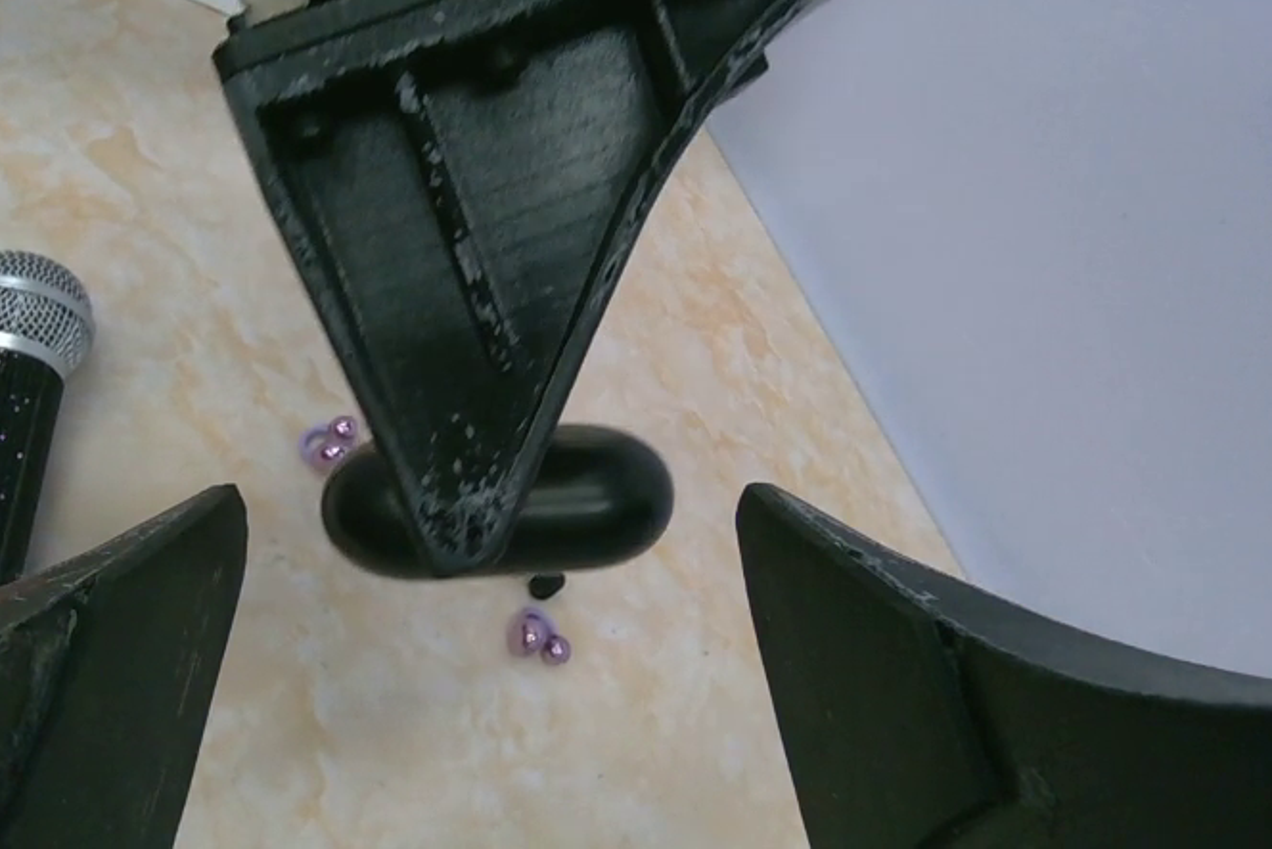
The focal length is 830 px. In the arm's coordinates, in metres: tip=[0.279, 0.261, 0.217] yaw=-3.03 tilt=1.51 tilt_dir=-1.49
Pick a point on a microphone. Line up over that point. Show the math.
Microphone: pixel (14, 303)
Going straight down, the gripper lands at: (491, 509)
Gap right in the picture ~ -0.108 m
Gap up in the picture ~ 0.123 m
Picture right, in the arm's axes = (cos(yaw), sin(yaw)) = (cos(-3.03), sin(-3.03)) = (-0.994, -0.111)
Picture up, in the arm's axes = (-sin(yaw), cos(yaw)) = (0.111, -0.994)
Move = gap right * picture right + gap up * picture up = -0.108 * (-0.994, -0.111) + 0.123 * (0.111, -0.994) = (0.121, -0.110) m
Target = tip + move = (0.279, 0.261) + (0.121, -0.110) = (0.400, 0.151) m
Length of the move = sqrt(0.121**2 + (-0.110)**2) = 0.164 m
Lined up already (within 0.02 m)? 0.164 >= 0.02, so no
